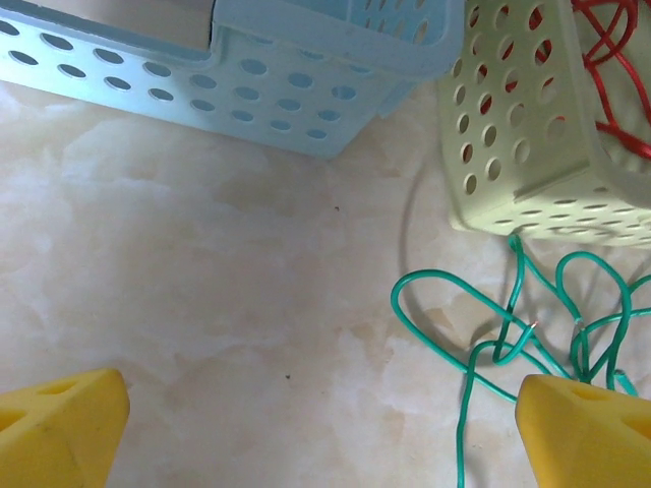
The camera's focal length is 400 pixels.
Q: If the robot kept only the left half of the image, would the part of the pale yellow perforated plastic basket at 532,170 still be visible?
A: no
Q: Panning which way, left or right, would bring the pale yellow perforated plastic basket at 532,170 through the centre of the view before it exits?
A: right
